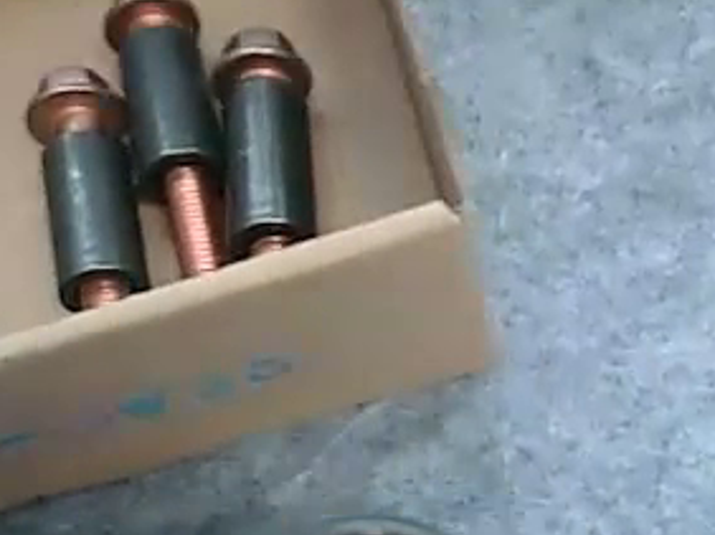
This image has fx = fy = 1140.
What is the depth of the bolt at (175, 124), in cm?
23.1
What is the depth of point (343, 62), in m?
0.250
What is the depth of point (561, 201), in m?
0.229
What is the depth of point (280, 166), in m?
0.222
